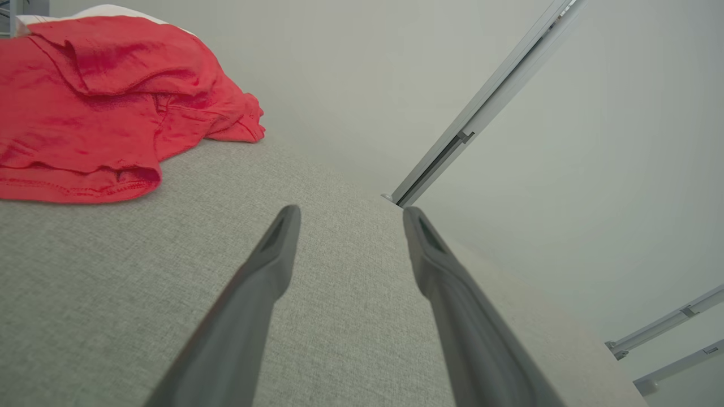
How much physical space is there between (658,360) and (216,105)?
1.70 meters

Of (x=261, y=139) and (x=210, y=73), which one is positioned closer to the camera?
(x=210, y=73)

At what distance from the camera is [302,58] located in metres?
0.62

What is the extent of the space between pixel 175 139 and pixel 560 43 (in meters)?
0.73

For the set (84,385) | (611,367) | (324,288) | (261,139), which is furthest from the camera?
(611,367)

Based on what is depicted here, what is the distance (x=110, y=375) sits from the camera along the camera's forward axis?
13.5 cm

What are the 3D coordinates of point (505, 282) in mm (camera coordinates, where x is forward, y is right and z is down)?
(466, 246, 148)

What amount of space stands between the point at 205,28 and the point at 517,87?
0.72 meters

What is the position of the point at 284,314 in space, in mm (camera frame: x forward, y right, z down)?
(207, -57, 90)

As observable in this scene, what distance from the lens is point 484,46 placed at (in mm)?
586

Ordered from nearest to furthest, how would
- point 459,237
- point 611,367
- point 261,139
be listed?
point 261,139 < point 611,367 < point 459,237

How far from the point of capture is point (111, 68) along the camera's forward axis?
235mm

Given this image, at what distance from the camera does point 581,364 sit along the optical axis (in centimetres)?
40.2

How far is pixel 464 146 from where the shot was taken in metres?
0.70

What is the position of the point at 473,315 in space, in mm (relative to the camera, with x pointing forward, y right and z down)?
(62, 25, 27)

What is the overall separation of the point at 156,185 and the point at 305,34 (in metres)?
0.52

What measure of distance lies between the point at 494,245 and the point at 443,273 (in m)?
0.87

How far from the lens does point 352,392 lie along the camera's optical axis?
19.3 cm

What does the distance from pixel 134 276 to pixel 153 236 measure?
0.03 metres

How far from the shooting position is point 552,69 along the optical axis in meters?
0.60

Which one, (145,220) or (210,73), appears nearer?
(145,220)

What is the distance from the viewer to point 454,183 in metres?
0.76

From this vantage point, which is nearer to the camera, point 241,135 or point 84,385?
point 84,385
